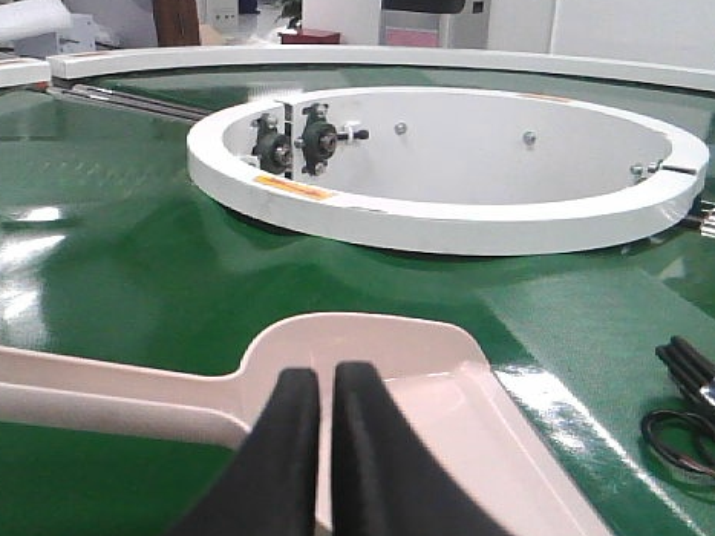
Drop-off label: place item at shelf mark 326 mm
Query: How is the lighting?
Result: Bright, with glare spots
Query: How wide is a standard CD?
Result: About 12 cm
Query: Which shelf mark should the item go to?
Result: 326 mm
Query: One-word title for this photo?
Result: Dustpan
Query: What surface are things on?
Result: A shiny green surface
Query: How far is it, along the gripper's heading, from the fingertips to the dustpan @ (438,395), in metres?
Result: Roughly 0.267 meters.
